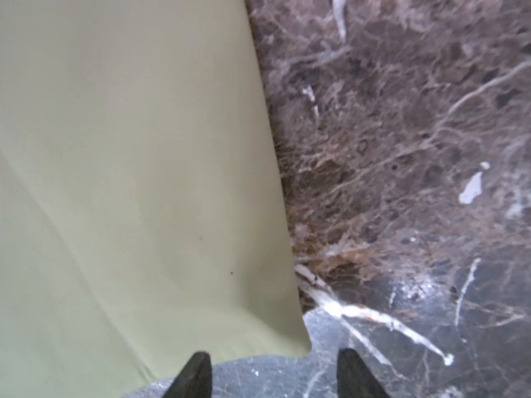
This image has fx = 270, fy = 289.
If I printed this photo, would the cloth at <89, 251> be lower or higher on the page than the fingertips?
higher
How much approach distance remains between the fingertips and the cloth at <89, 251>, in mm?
48 mm
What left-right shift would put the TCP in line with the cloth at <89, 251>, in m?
left 0.088 m
